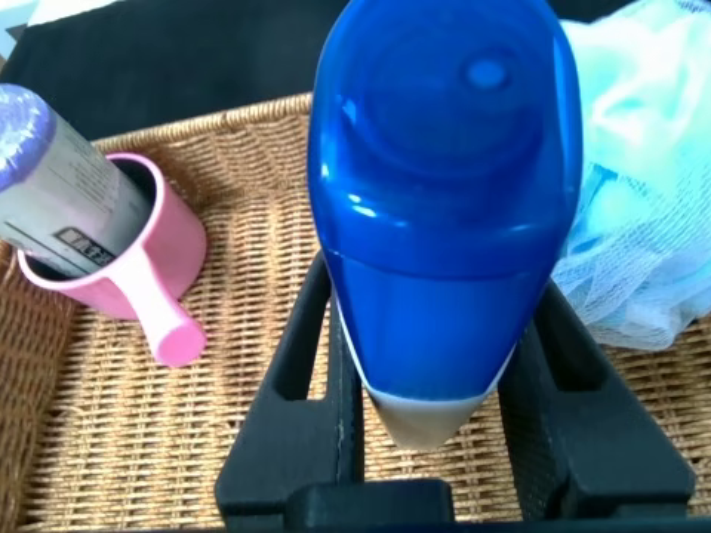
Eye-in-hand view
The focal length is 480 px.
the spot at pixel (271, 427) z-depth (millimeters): 78
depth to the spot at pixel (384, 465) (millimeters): 221
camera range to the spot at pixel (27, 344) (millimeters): 268
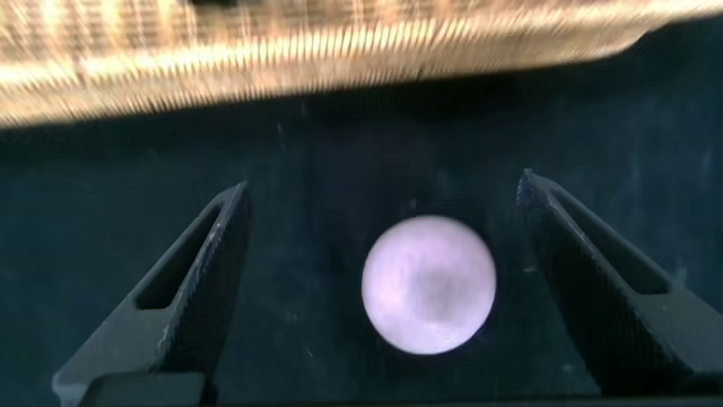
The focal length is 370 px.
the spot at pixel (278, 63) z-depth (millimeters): 146
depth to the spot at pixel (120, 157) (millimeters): 204
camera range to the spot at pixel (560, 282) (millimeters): 98
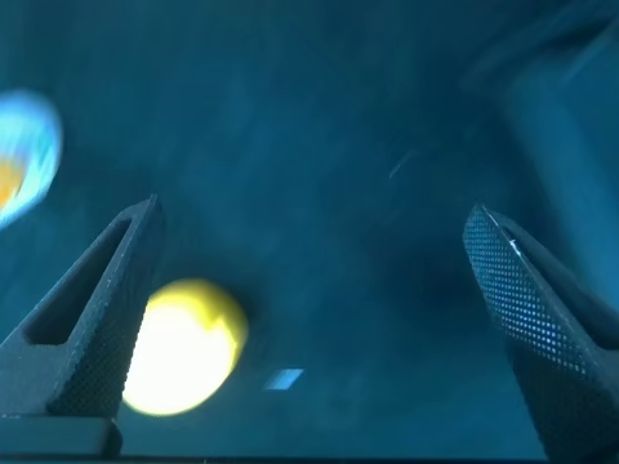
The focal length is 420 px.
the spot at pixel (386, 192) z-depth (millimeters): 216
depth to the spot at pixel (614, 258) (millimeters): 221
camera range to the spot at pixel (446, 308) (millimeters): 244
